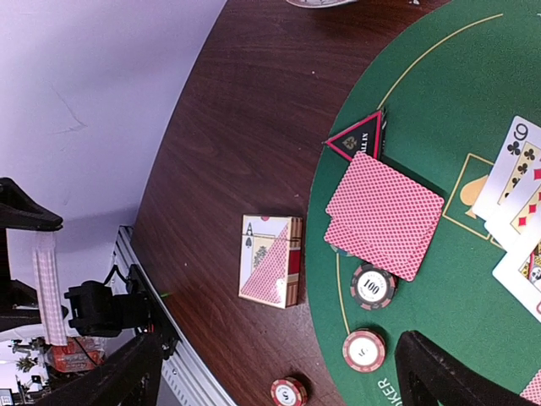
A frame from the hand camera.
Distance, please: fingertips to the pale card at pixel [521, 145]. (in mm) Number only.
222
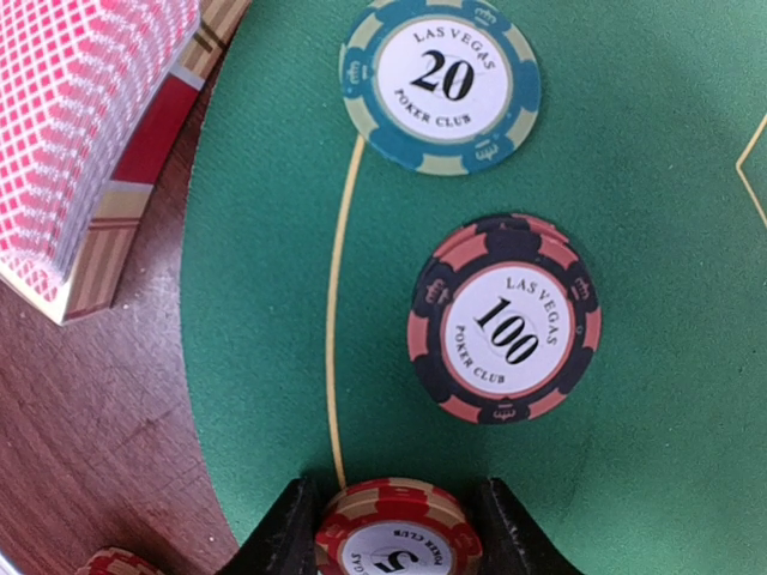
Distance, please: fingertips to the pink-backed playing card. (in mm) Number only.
114
